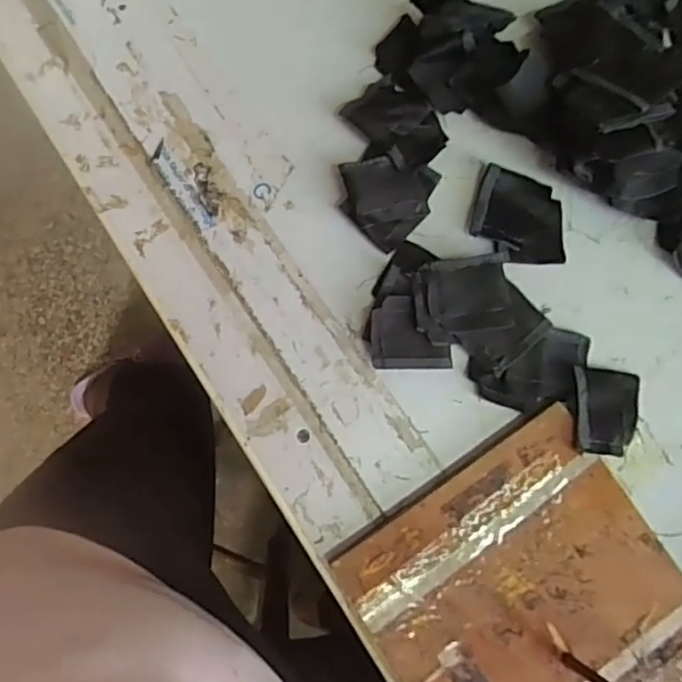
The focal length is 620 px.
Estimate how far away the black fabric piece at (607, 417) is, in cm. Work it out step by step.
Opposite edges: (607, 368), (607, 456)
Actual size ≈ 5.6 cm
Apparent size = 456 − 368 = 88 px
Distance from the camera = focal length × actual size ÷ apparent size = 620 × 5.6 ÷ 88 = 39.5 cm
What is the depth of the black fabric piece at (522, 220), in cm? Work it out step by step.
Opposite edges: (514, 171), (514, 263)
Actual size ≈ 6.3 cm
Apparent size = 263 − 171 = 92 px
Distance from the camera = focal length × actual size ÷ apparent size = 620 × 6.3 ÷ 92 = 42.5 cm
